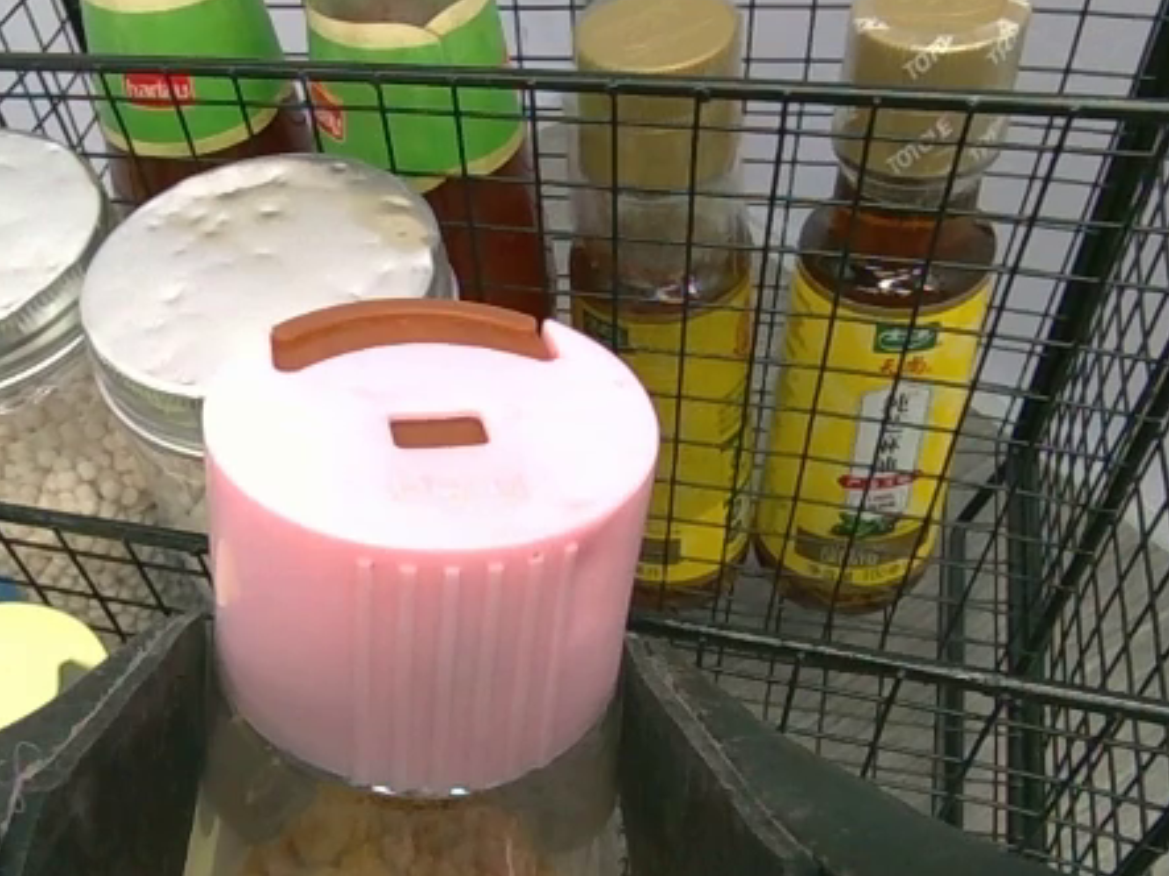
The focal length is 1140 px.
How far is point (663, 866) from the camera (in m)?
0.12
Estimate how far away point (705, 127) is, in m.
0.20
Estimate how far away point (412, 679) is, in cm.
10.4
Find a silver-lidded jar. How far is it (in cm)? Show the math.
Location: (291, 236)
Edge pixels: (118, 418), (379, 171)
Apparent span = sqrt((379 - 118)^2 + (418 - 171)^2) = 359 px
Physical span: about 5.8 cm
Distance from the camera = focal length * physical span / apparent span = 1140 * 5.8 / 359 = 18.4 cm
